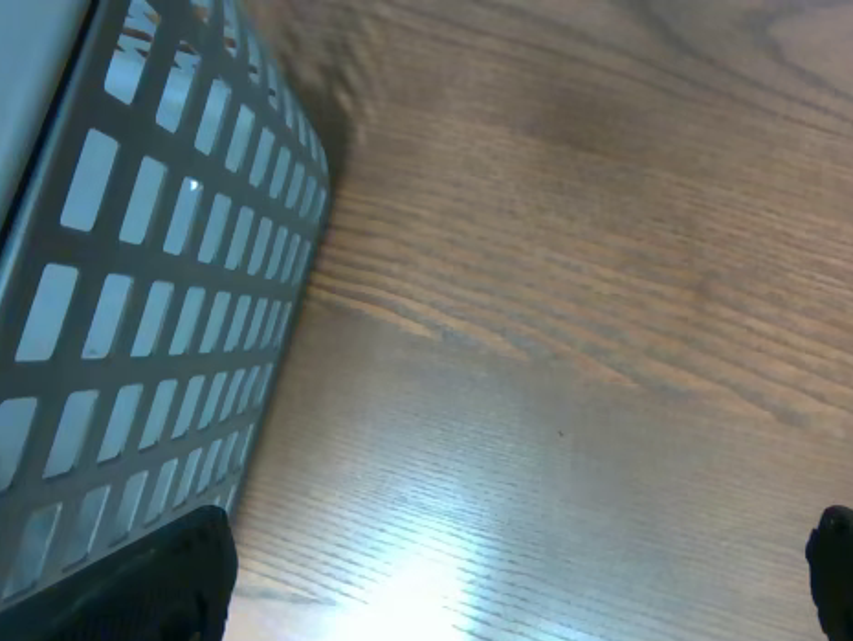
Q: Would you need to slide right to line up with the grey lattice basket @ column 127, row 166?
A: Nope
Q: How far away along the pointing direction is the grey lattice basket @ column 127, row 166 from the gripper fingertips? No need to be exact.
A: About 10cm
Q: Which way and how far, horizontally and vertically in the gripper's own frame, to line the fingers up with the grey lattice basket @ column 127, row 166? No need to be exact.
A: Left 11cm and up 4cm
